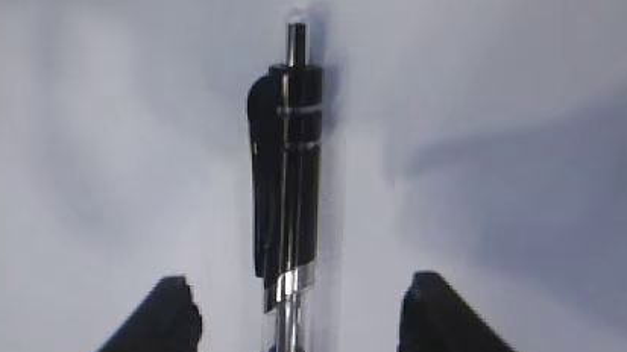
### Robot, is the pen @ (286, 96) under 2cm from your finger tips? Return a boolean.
False

